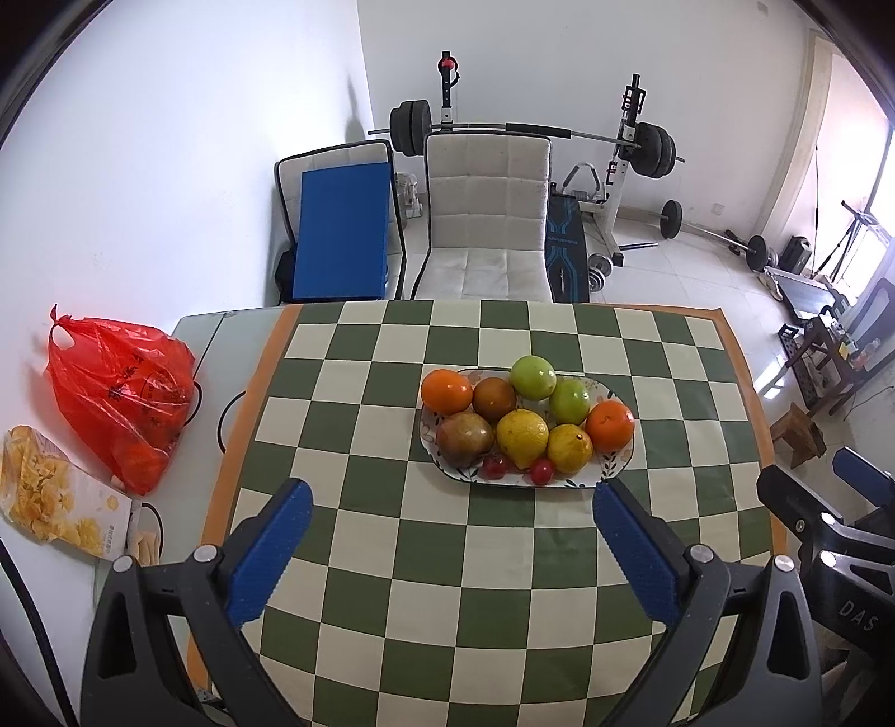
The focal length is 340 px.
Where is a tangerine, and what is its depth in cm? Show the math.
Pixel: (446, 392)
Edges: (421, 384), (471, 400)
Apparent size = √((471 − 421)² + (400 − 384)²) = 52 px
True size ≈ 6.1 cm
Depth = focal length × true size ÷ apparent size = 340 × 6.1 ÷ 52 = 39.9 cm
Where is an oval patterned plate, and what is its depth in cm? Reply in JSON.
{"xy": [601, 468], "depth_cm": 38.5}
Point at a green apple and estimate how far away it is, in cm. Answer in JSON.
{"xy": [570, 400], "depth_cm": 39.6}
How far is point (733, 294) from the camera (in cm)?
161.0
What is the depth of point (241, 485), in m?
0.400
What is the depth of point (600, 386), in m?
0.433
